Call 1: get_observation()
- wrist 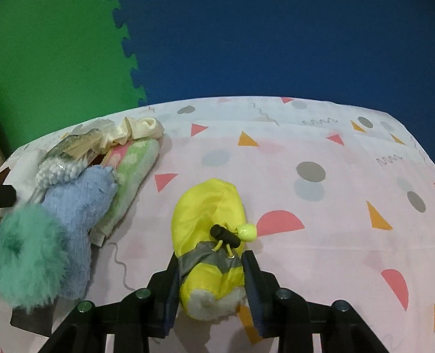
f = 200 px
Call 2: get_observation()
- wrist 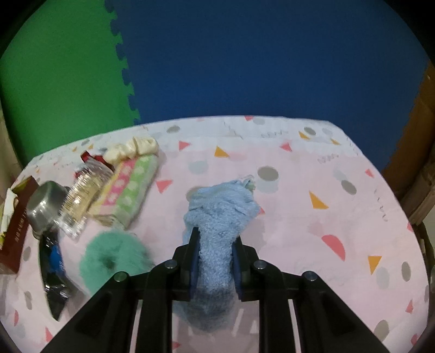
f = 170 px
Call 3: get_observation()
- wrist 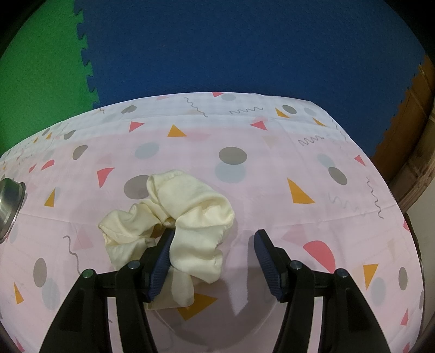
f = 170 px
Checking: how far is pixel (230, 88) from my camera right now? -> It's roughly 0.310m from the lens.
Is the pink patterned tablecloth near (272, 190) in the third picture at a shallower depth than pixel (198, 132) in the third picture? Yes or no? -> yes
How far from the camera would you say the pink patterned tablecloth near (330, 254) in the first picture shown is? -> Maybe 0.117m.
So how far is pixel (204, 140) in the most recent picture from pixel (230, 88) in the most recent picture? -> Estimated: 0.193m.
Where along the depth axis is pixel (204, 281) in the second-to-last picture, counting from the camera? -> It's 0.088m away.
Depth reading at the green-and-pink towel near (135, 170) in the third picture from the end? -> That's 0.185m.
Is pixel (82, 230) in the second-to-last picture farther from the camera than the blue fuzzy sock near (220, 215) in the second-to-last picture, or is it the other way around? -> Pixel (82, 230) in the second-to-last picture sits farther back.
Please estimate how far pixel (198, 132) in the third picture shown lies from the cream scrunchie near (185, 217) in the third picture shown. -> Just about 0.143m.
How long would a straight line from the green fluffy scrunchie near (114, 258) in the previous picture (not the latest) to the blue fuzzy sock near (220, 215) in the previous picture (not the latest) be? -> I get 0.106m.
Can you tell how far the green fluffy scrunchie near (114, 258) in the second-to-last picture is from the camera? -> That's 0.123m.
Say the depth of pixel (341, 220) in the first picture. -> 0.137m from the camera.
